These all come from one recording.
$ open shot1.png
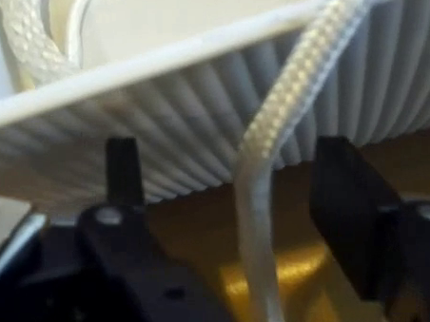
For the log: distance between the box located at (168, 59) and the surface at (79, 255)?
Roughly 1.5 in
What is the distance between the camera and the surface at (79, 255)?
Roughly 4.8 in
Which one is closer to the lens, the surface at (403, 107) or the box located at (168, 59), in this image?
The box located at (168, 59)
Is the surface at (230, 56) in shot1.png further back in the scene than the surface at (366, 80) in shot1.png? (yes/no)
No
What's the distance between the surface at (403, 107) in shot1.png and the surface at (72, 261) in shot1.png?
Roughly 5.0 in
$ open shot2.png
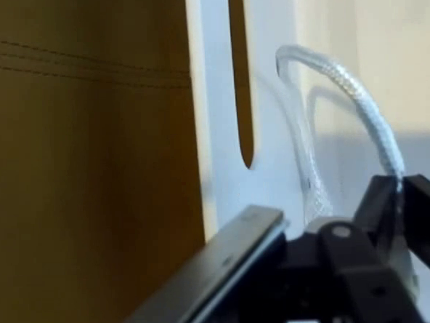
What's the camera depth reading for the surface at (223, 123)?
Roughly 9.2 in
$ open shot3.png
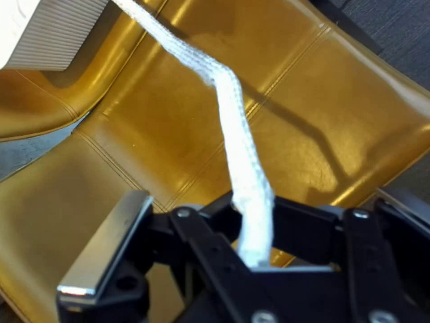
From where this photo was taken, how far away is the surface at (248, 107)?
Roughly 21.3 in
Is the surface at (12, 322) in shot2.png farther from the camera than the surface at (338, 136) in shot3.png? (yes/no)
No
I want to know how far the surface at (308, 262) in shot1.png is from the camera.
Roughly 10.5 in
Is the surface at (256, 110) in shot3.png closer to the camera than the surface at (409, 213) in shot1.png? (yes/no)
No
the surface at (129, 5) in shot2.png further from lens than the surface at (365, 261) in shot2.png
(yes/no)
Yes
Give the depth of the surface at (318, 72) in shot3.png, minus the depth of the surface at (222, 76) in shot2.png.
11.2 in
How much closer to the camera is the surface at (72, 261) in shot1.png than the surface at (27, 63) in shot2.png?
5.1 in
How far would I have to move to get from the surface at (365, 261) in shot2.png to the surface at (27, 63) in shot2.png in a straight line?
Roughly 7.5 in
